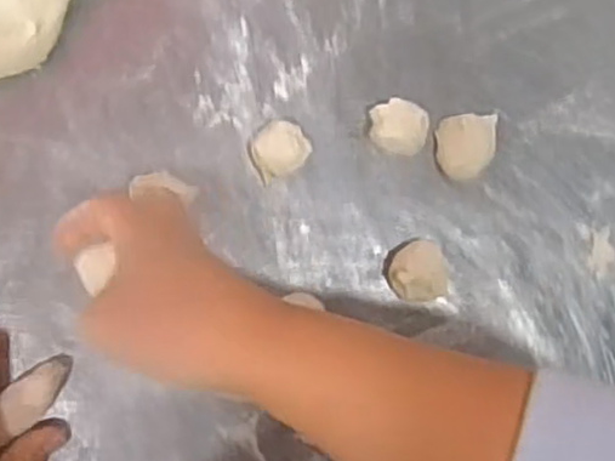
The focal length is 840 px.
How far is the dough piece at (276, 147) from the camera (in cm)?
49.5
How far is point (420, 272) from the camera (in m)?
0.48
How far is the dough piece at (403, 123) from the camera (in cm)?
49.8
